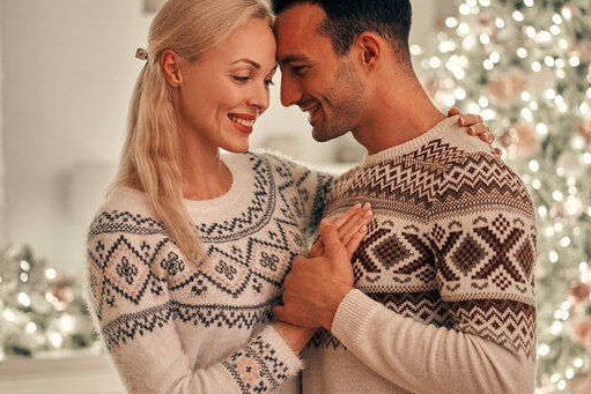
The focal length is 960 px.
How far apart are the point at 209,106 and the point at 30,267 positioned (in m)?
1.93

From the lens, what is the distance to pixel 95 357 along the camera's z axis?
3583 millimetres

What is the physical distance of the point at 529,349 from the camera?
5.51 feet

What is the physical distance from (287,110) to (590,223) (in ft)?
7.87

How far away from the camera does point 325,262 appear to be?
6.00ft

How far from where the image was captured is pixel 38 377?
11.6 feet

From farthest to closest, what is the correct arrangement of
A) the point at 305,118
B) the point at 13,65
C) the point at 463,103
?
the point at 305,118, the point at 13,65, the point at 463,103

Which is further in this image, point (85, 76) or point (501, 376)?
point (85, 76)

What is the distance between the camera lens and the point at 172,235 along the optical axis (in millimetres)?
1788

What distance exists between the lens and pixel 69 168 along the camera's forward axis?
15.0ft

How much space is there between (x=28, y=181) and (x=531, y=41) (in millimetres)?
2384

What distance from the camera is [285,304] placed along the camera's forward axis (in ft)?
6.04

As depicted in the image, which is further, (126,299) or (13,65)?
(13,65)

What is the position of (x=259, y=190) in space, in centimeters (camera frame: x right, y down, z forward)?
(-8, -1, 202)

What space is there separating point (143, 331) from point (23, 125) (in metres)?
2.98

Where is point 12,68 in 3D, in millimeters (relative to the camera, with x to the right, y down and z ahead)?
(-1304, -591, 4426)

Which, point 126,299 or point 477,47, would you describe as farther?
point 477,47

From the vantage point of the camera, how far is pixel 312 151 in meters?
5.57

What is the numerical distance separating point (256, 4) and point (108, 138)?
286cm

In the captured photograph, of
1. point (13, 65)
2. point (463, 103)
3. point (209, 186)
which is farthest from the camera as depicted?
point (13, 65)

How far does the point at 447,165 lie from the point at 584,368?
1.96 meters

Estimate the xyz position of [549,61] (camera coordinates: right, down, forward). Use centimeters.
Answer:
(90, -48, 340)

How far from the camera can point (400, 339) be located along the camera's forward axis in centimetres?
169
